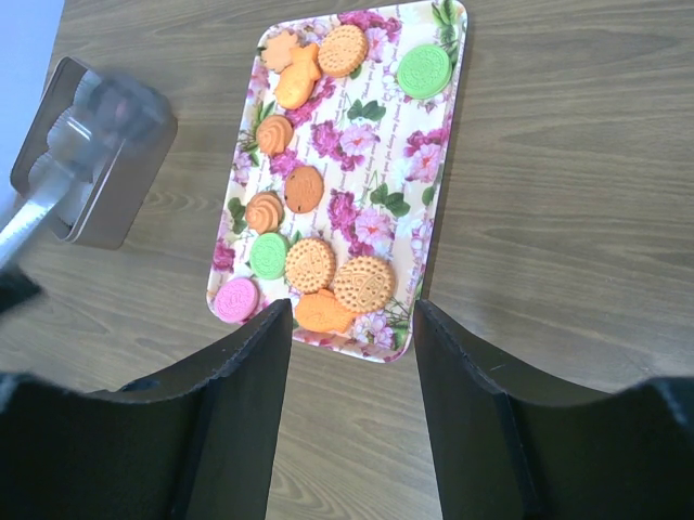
<question>To reach the pink cookie near (x=236, y=297), does the floral-patterned rectangular tray near (x=376, y=141) need to go left or right, judging by the image?</question>
<answer>left</answer>
<question>As the frame is displayed, does the floral-patterned rectangular tray near (x=376, y=141) sit down or up from the pink cookie near (x=236, y=297)?</question>
<answer>up</answer>
